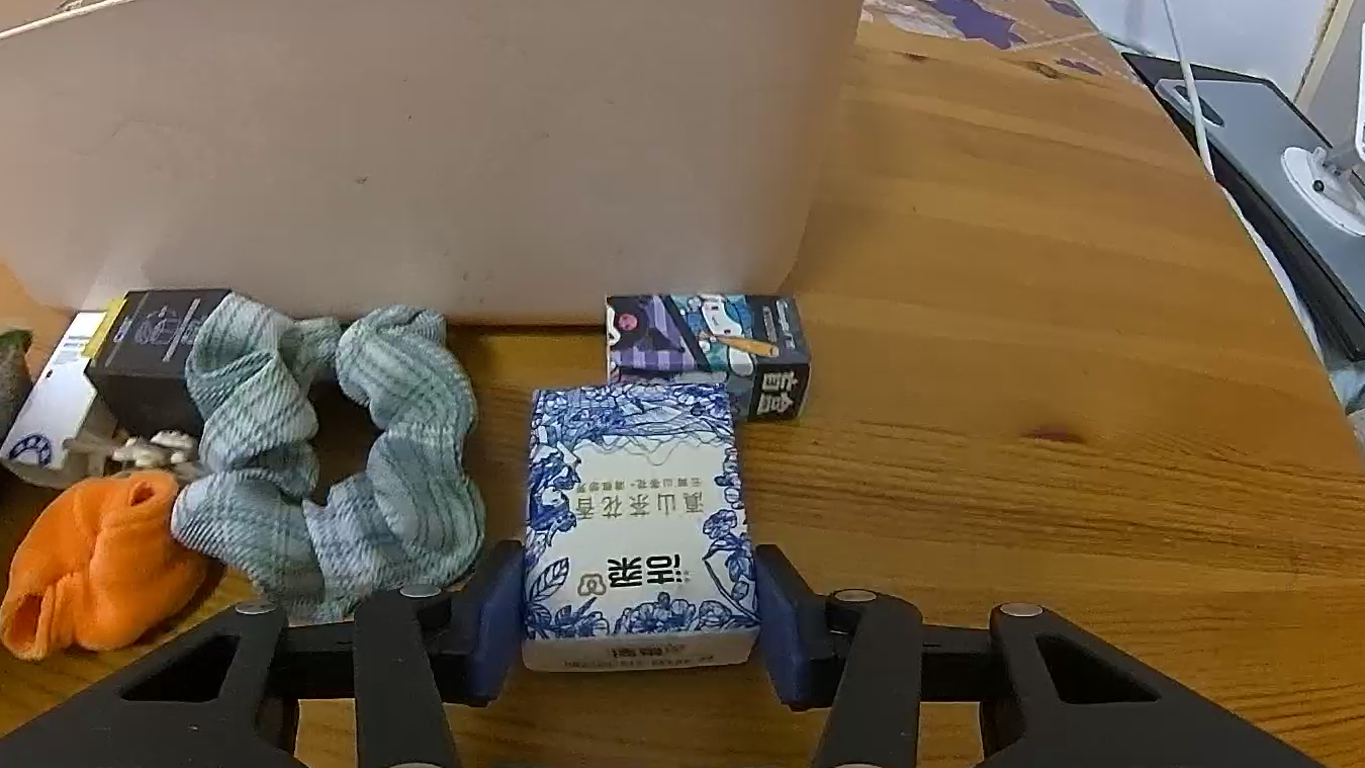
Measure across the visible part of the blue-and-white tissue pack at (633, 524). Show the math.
Physical size ≈ 4.1 cm
Edges: (525, 530), (748, 518)
Size in pixels = √((748 - 525)² + (530 - 518)²) = 223 px
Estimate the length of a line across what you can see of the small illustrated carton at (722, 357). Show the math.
Physical size ≈ 4.8 cm
Edges: (608, 357), (810, 357)
Size in pixels = 810 - 608 = 202 px
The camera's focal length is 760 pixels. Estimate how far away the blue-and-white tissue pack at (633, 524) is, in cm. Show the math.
Distance from the camera = focal length × physical size / size in pixels = 760 × 4.1 / 223 = 14.0 cm
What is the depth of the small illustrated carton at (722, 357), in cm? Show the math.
Distance from the camera = focal length × physical size / size in pixels = 760 × 4.8 / 202 = 18.1 cm
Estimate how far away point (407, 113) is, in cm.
14.0
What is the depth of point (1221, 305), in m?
0.23
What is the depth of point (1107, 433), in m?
0.19
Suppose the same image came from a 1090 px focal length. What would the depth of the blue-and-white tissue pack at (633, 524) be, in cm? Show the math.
Distance from the camera = focal length × physical size / size in pixels = 1090 × 4.1 / 223 = 20.0 cm
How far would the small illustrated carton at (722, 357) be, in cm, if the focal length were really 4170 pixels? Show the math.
Distance from the camera = focal length × physical size / size in pixels = 4170 × 4.8 / 202 = 99.1 cm
